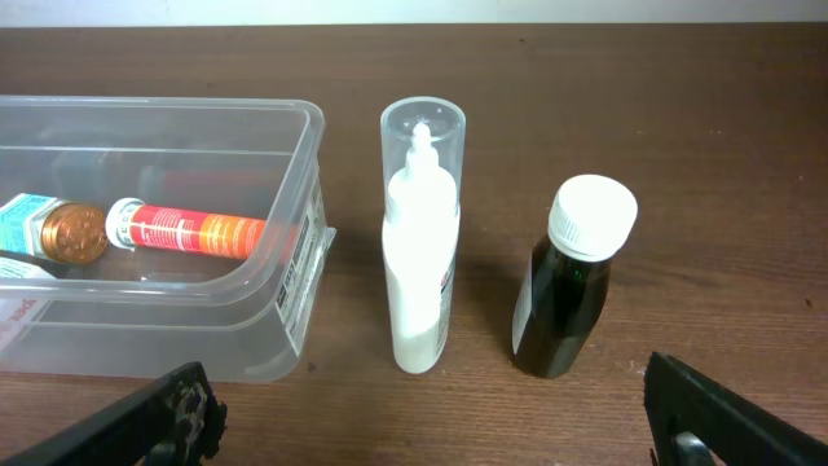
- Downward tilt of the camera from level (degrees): 47 degrees
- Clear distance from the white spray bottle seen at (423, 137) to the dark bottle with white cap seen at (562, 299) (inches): 1.3 inches
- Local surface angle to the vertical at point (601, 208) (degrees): 82 degrees
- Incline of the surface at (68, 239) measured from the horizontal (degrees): 75 degrees
